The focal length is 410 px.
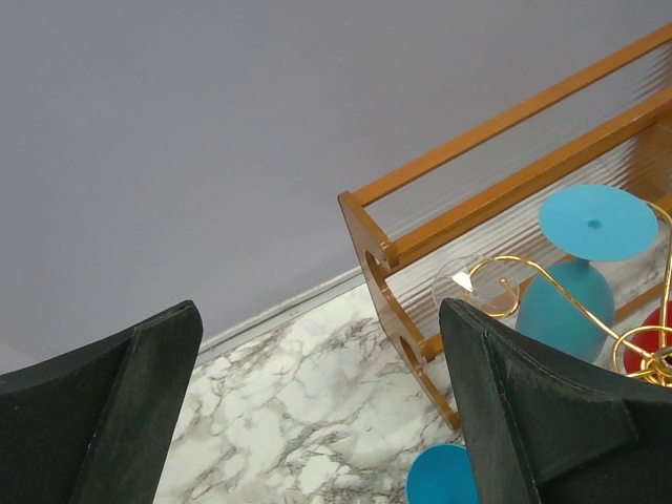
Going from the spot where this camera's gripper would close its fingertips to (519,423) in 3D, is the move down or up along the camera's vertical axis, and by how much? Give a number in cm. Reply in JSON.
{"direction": "down", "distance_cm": 1.7}

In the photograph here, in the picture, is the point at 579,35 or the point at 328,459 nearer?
the point at 328,459

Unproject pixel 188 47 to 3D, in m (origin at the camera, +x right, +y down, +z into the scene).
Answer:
(-0.158, -0.219, 0.425)

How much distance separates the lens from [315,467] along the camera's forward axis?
56.1 centimetres

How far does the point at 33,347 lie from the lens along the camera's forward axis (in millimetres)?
601

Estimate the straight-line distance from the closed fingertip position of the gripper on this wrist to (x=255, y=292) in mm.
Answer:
580

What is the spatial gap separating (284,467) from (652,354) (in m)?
0.480

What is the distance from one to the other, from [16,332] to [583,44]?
936mm

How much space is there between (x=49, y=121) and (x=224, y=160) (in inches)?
7.30

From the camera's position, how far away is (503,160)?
465 millimetres

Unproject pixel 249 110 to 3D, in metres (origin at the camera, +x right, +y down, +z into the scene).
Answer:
(-0.109, -0.177, 0.495)

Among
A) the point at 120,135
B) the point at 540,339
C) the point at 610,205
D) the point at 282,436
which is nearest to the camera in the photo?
the point at 610,205

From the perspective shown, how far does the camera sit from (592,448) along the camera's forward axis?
6.2 cm

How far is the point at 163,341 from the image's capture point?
0.117 metres

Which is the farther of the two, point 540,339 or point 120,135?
point 120,135

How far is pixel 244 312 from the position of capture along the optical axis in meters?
0.732

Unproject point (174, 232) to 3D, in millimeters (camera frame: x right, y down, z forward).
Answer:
(-229, -35, 569)

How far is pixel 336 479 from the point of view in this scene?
546 mm

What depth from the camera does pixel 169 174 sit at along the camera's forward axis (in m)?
0.510

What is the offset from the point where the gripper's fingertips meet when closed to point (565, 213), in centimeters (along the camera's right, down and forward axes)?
(17.6, -5.1, 15.7)

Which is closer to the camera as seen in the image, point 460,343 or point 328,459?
point 460,343

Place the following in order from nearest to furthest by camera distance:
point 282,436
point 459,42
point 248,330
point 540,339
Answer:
point 540,339 < point 459,42 < point 282,436 < point 248,330

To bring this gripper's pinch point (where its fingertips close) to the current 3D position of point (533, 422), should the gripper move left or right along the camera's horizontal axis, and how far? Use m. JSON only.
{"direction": "right", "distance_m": 0.046}

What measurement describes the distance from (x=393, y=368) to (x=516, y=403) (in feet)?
1.809

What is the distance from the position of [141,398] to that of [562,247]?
28.0 cm

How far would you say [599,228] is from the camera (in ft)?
0.968

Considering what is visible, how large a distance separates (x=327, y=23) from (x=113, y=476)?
488mm
